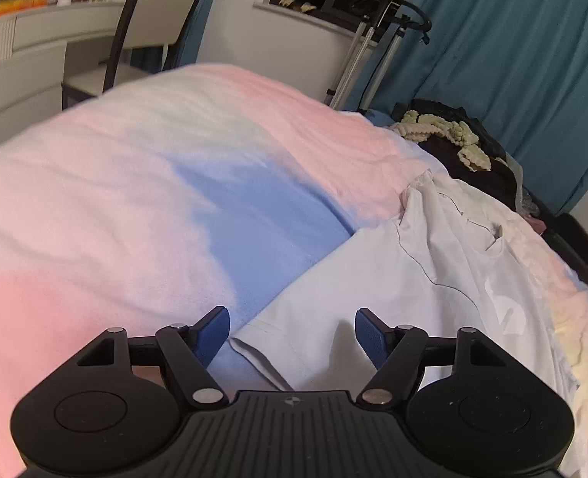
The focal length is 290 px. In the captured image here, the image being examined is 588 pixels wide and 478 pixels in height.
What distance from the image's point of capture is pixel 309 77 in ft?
4.576

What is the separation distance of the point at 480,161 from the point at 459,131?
0.555 ft

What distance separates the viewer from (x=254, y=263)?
171mm

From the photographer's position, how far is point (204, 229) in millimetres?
174

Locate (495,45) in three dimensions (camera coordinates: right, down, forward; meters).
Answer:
(1.083, -1.041, 0.974)

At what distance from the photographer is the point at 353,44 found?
1.040 metres

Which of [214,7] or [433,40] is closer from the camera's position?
[433,40]

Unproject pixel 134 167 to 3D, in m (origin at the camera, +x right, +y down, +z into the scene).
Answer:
(-0.120, -0.055, 0.189)

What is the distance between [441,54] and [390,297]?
1.540 meters

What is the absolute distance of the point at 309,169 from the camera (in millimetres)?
292

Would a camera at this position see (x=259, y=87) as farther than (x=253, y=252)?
Yes

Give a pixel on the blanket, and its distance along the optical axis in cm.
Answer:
[115,201], 16.0 cm

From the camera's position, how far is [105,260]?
0.132 metres

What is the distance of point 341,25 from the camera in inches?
48.42

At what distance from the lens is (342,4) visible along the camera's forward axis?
1.185 metres

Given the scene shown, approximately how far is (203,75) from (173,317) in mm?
369

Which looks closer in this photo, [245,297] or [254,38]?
[245,297]

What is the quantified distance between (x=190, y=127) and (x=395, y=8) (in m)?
1.282
